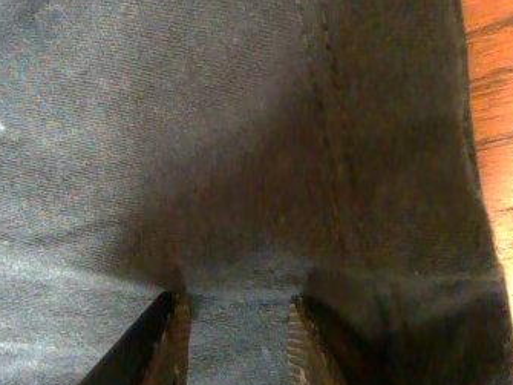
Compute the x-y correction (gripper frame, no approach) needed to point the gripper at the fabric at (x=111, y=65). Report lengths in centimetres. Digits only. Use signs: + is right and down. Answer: -2.1, -4.7
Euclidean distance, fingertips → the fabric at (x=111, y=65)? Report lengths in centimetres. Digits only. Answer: 5.3
